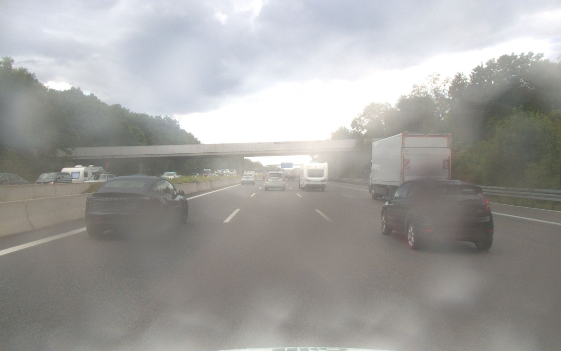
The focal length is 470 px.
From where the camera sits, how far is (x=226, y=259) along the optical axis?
846cm

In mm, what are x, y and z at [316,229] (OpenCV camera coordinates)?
(868, 1500, 13016)

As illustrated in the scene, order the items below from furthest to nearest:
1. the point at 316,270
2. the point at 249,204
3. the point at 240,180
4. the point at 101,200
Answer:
1. the point at 240,180
2. the point at 249,204
3. the point at 101,200
4. the point at 316,270

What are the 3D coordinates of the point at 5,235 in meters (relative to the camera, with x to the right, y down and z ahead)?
(-6.53, 1.40, 11.01)

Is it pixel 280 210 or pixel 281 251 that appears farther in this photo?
pixel 280 210

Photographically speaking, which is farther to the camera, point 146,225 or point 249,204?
point 249,204

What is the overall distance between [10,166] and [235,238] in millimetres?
75073

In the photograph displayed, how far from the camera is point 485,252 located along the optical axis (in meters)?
8.65

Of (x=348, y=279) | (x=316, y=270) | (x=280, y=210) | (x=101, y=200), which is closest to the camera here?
(x=348, y=279)

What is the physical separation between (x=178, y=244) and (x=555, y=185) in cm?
2480

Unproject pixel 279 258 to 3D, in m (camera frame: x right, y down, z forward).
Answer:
(-0.11, 1.47, 8.50)

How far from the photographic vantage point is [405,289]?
6.33 metres

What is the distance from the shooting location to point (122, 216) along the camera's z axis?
9190 millimetres

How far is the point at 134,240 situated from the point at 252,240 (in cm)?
270

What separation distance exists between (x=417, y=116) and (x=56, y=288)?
19278 millimetres

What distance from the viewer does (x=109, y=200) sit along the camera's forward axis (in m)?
9.15

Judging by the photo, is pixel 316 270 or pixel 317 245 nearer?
pixel 316 270

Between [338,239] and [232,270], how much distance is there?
14.0 ft

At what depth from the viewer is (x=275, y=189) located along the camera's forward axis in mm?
42657

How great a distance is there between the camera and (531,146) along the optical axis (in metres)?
32.9

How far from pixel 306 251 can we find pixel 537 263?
4103mm

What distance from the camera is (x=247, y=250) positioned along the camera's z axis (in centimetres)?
944

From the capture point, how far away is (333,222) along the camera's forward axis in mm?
15039
